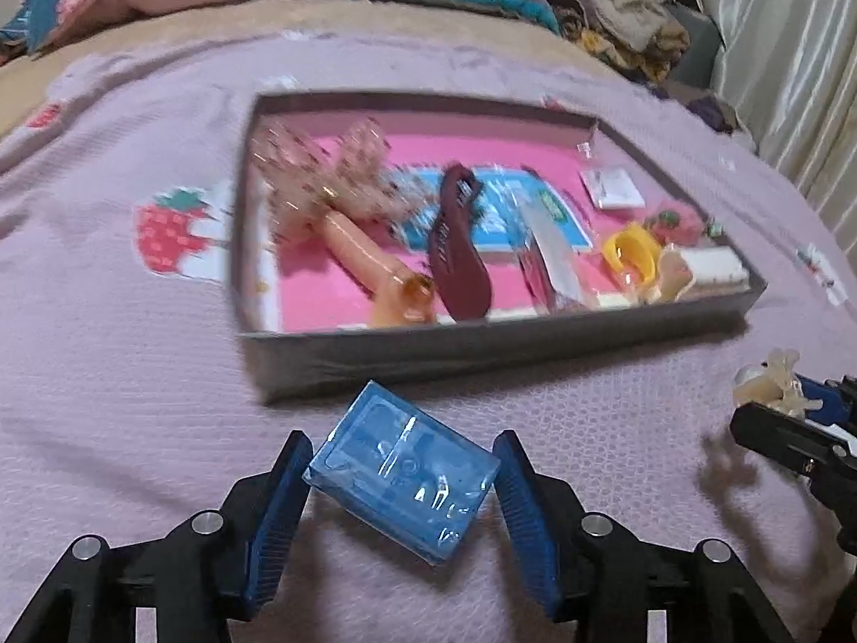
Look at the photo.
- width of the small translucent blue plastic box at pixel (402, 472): 4.0 cm.
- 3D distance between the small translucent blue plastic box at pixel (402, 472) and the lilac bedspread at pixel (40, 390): 16.0 cm.
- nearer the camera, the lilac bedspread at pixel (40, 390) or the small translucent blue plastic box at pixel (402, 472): The small translucent blue plastic box.
